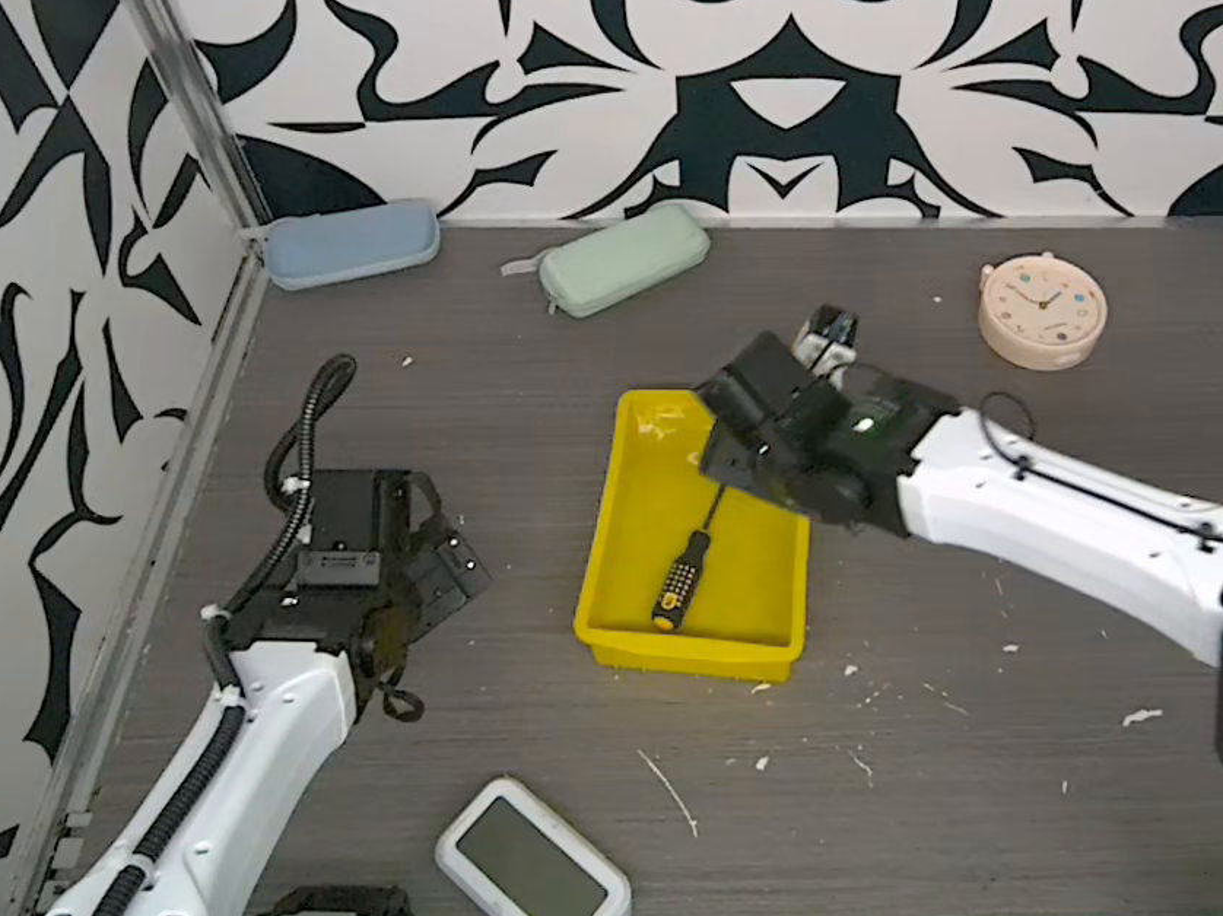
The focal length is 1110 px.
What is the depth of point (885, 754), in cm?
87.2
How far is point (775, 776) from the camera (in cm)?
86.1
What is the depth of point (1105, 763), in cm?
86.0
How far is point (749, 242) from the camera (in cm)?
123.5
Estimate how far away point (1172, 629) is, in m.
0.524
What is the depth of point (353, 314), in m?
1.199
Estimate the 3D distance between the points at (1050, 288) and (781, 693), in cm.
51.0
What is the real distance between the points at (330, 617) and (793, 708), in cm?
42.0
